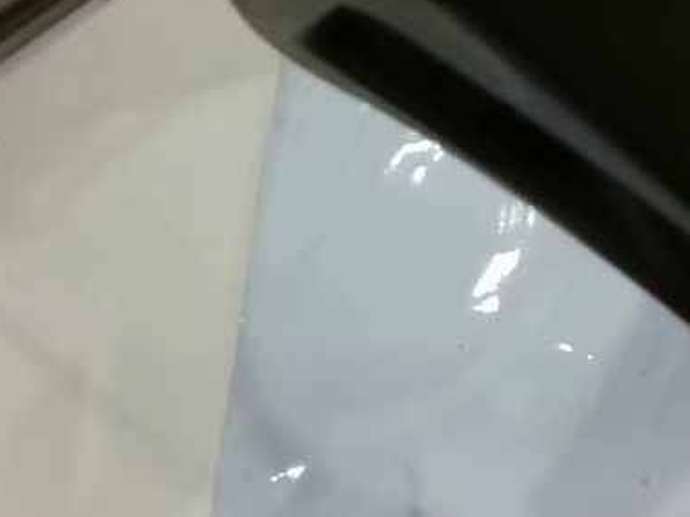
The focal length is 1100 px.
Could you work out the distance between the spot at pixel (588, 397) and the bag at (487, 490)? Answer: Straight line: 3.0 cm.
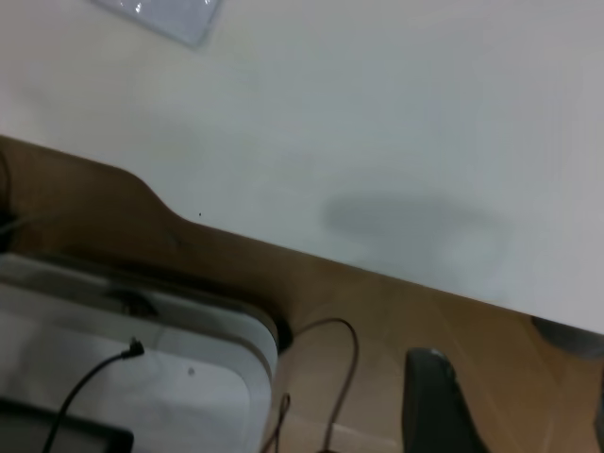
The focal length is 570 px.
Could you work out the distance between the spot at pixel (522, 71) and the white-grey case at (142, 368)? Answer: Straight line: 57.0 cm.
